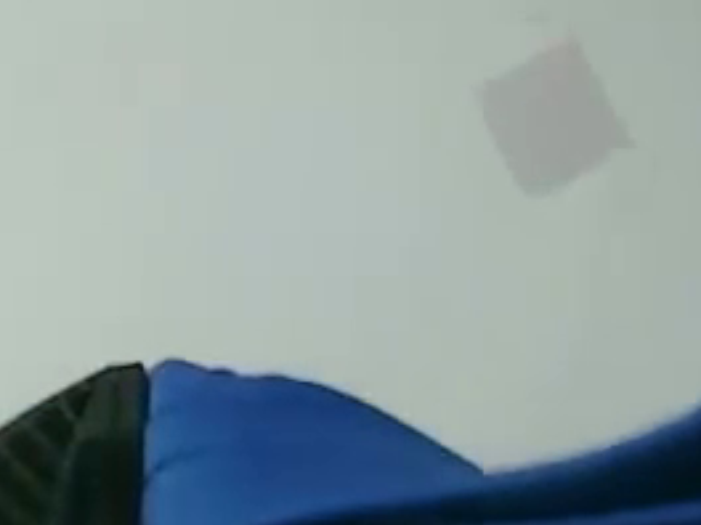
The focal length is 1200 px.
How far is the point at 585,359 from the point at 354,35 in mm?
192

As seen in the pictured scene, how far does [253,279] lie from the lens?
0.576 metres

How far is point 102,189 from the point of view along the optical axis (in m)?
0.565

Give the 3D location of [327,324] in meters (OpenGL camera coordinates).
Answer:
(-0.011, -0.030, -0.581)

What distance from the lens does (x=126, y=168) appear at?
1.860ft

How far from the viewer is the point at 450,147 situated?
59.1 cm

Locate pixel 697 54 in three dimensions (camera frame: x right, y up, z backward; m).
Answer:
(0.168, 0.102, -0.602)

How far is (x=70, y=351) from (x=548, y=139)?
9.99 inches

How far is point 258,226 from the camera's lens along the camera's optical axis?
0.577 m

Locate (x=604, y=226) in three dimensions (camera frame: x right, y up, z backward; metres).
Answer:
(0.123, 0.018, -0.600)

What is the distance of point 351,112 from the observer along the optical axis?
583 millimetres

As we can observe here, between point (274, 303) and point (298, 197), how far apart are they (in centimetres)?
5.3

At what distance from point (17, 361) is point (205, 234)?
0.108m

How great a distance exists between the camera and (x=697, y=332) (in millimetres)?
604

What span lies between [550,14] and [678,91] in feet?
0.238

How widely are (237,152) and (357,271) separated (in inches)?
3.22

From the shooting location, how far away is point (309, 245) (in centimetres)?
58.0

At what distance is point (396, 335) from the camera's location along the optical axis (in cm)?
58.5
